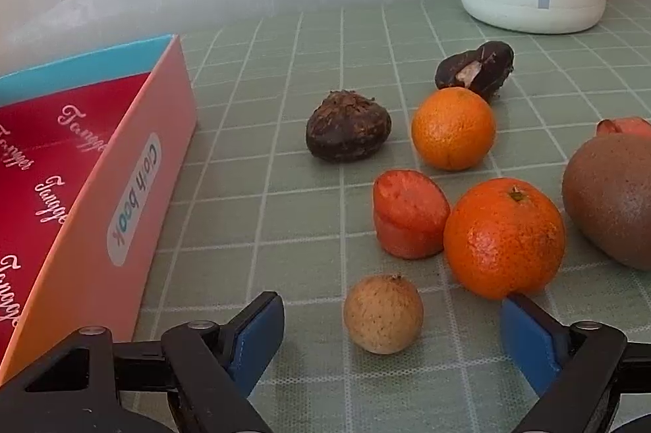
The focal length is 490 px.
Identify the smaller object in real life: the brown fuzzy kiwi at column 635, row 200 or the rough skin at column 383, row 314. the rough skin
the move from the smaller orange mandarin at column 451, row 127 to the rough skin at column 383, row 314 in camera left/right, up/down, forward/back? 2.7 centimeters left, then 6.1 centimeters down, then 6.8 centimeters back
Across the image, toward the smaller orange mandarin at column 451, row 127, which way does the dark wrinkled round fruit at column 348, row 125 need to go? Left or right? right
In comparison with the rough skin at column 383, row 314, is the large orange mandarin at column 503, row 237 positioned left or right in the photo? right
